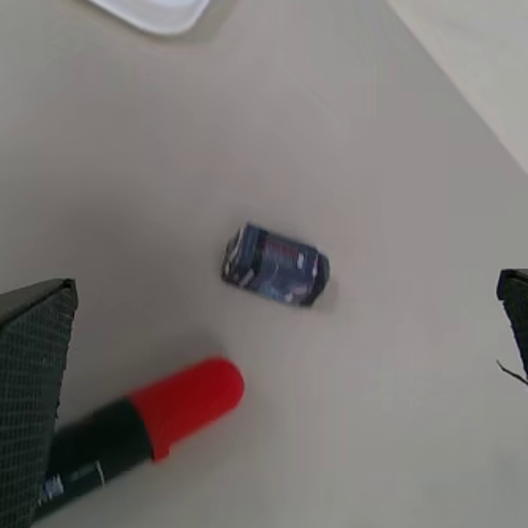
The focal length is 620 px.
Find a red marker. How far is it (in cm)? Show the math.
Location: (130, 432)
Opposite edges: (117, 402), (146, 460)
Size in pixels = √((146 − 117)² + (460 − 402)²) = 65 px
Actual size ≈ 1.7 cm
Distance from the camera = focal length × actual size / size in pixels = 620 × 1.7 / 65 = 16.2 cm
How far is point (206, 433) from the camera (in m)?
0.187
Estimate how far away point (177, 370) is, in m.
0.185
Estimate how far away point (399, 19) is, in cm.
31.6
